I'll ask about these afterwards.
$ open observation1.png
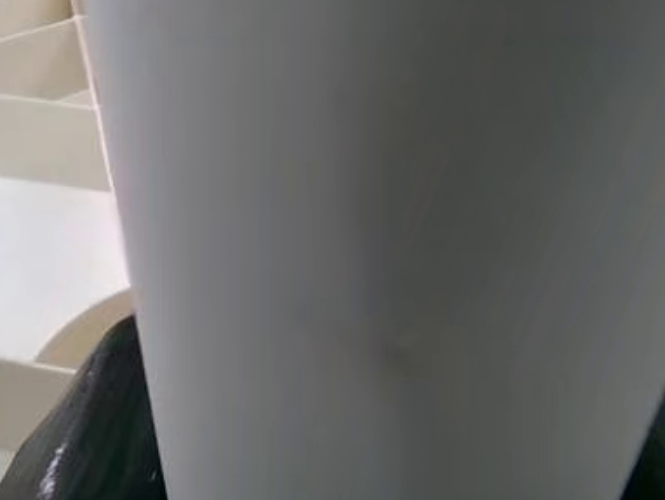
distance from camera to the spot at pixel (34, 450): 61 mm.
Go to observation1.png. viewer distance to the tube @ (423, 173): 49 mm.
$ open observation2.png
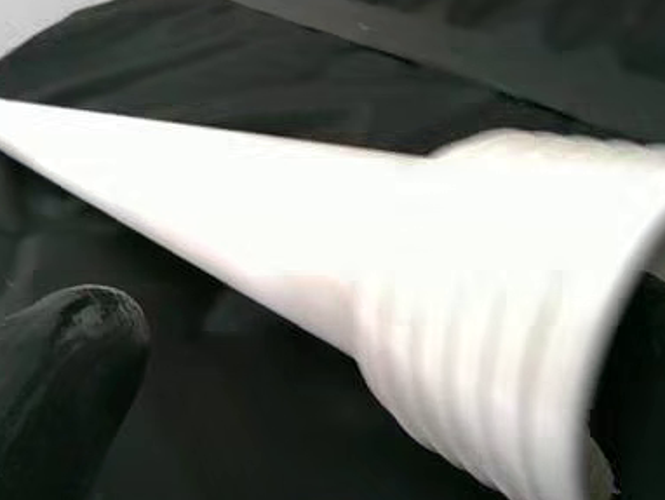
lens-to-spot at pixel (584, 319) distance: 72 mm.
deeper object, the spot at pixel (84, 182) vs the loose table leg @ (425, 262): The spot at pixel (84, 182).
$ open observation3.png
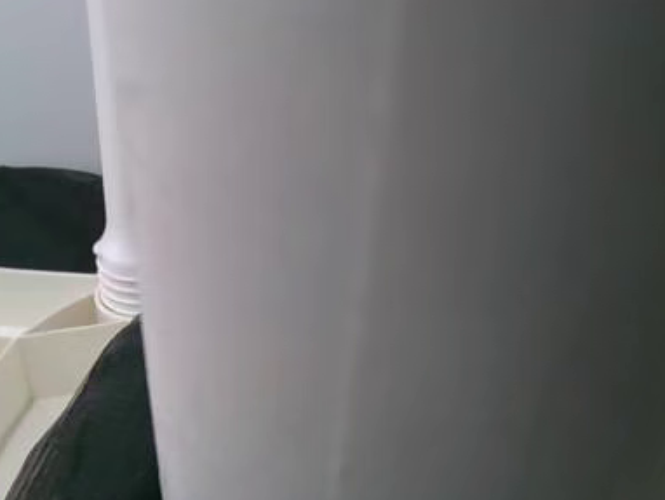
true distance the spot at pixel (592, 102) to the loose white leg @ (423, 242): 14 mm.
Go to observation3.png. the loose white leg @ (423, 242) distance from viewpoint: 48 mm.
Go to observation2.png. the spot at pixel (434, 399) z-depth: 87 mm.
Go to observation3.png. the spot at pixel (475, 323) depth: 50 mm.
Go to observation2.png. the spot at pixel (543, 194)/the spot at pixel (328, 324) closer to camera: The spot at pixel (543, 194).
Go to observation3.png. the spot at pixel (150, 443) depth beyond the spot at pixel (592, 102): 20 mm.
